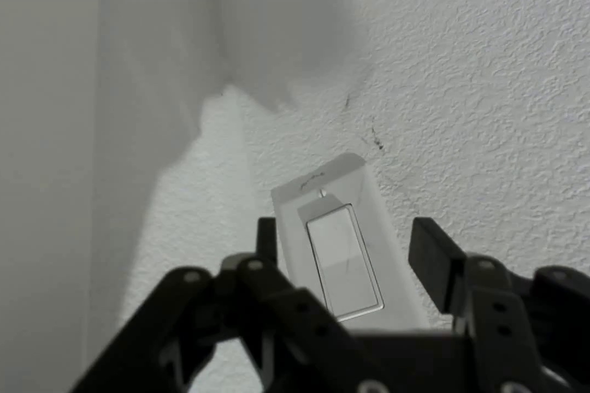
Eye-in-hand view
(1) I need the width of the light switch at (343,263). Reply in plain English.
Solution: I'd say 32 millimeters.
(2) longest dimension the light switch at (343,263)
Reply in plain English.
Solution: Estimated 65 millimeters.
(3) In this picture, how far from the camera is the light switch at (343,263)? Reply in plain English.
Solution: It's 244 millimeters away.
